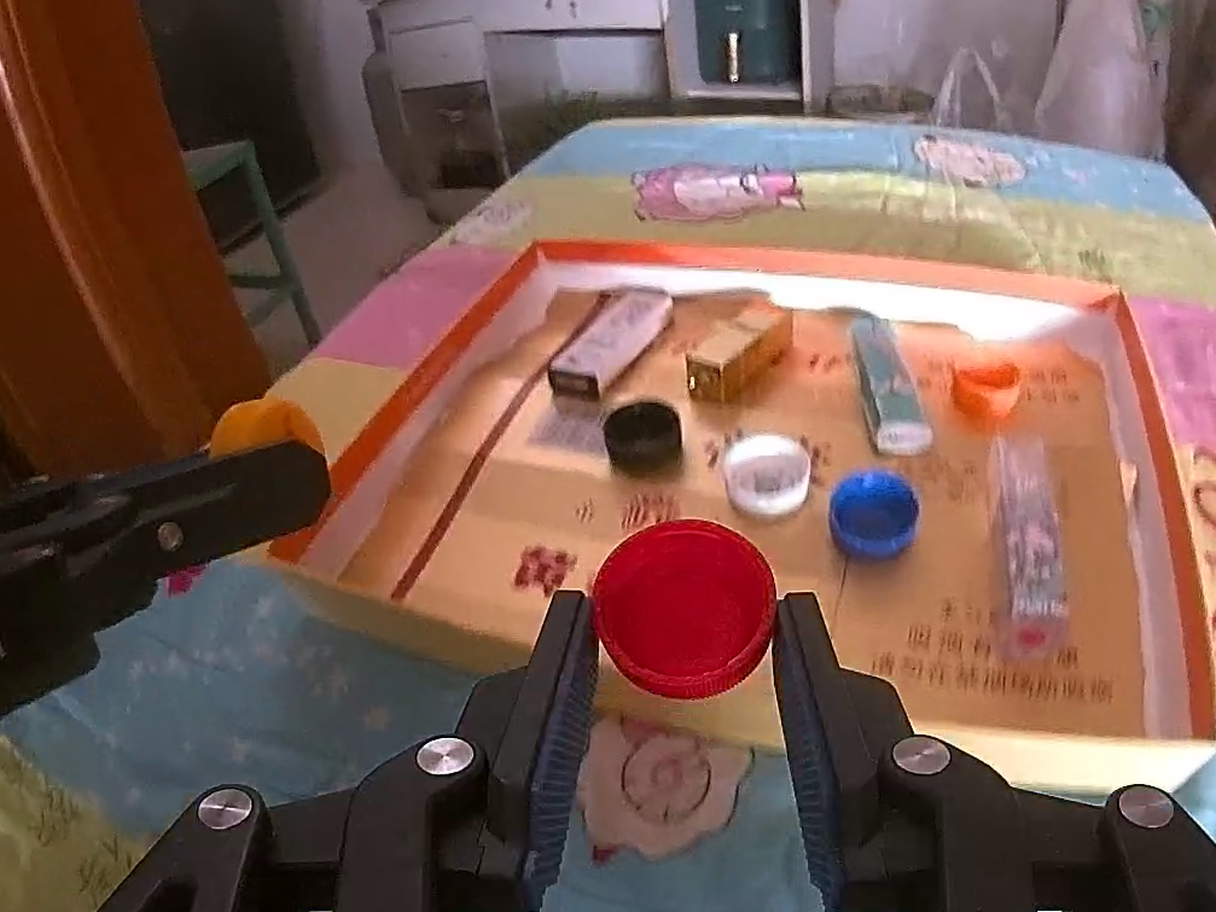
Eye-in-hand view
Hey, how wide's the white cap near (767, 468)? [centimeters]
3.0 centimeters.
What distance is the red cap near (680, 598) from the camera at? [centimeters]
12.4 centimeters.
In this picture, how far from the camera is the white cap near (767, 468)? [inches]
10.3 inches.
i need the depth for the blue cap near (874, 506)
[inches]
9.8 inches.
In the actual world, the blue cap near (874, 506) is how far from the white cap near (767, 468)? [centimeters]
4.0 centimeters.
